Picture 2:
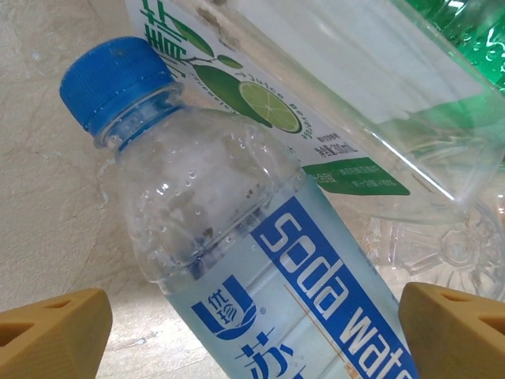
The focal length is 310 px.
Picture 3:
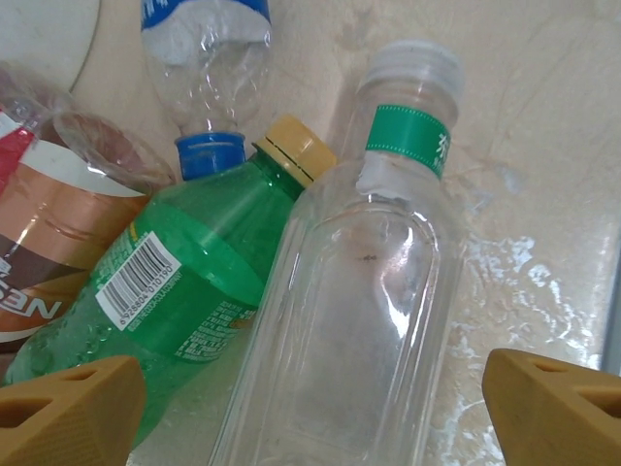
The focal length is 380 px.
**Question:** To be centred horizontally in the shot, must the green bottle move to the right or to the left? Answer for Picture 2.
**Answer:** left

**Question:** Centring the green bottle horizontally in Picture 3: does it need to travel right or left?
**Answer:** right

